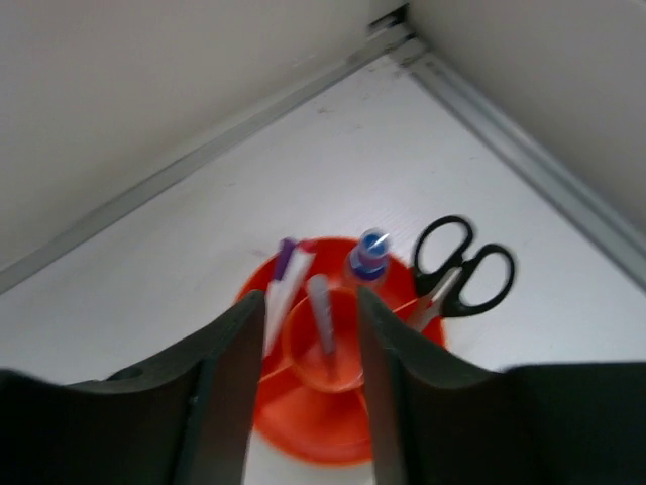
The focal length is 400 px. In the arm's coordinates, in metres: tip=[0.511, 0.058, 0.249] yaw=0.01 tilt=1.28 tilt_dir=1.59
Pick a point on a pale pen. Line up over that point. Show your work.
Pale pen: at (323, 312)
Spot straight below the gripper: (324, 347)
Error right in the image ≈ 0.001 m
Error up in the image ≈ 0.018 m
Image right, in the arm's axes = (cos(yaw), sin(yaw)) = (cos(0.01), sin(0.01)) = (1.000, 0.010)
Image up, in the arm's axes = (-sin(yaw), cos(yaw)) = (-0.010, 1.000)
Move = error right · image right + error up · image up = 0.001 · (1.000, 0.010) + 0.018 · (-0.010, 1.000) = (0.001, 0.018) m
New position = tip + move = (0.511, 0.058) + (0.001, 0.018) = (0.512, 0.076) m
Distance to move = √(0.001² + 0.018²) = 0.018 m
Already lined up (within 0.02 m)? 0.018 < 0.02, so yes
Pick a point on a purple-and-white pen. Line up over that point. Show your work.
Purple-and-white pen: at (281, 267)
Spot straight below the gripper: (324, 347)
Error right in the image ≈ -0.028 m
Error up in the image ≈ 0.054 m
Image right, in the arm's axes = (cos(yaw), sin(yaw)) = (cos(0.01), sin(0.01)) = (1.000, 0.010)
Image up, in the arm's axes = (-sin(yaw), cos(yaw)) = (-0.010, 1.000)
Move = error right · image right + error up · image up = -0.028 · (1.000, 0.010) + 0.054 · (-0.010, 1.000) = (-0.029, 0.054) m
New position = tip + move = (0.511, 0.058) + (-0.029, 0.054) = (0.482, 0.112) m
Distance to move = √((-0.029)² + 0.054²) = 0.061 m
Already lined up (within 0.02 m)? 0.061 ≥ 0.02, so no
